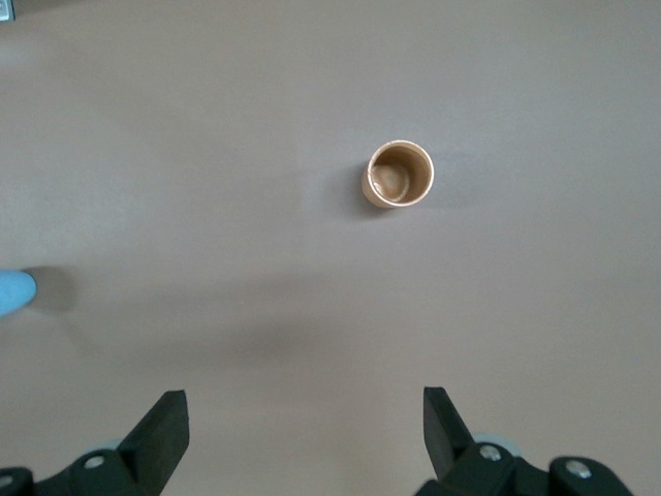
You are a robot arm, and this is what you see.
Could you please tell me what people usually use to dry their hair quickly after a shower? A hair dryer
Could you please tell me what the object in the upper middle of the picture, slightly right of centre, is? A small tan cup
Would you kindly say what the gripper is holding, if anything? The gripper is not holding anything.
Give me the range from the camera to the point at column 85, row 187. approx. 0.628 m
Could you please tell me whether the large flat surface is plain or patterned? Plain, with faint smudges
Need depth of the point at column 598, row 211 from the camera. approx. 0.611 m
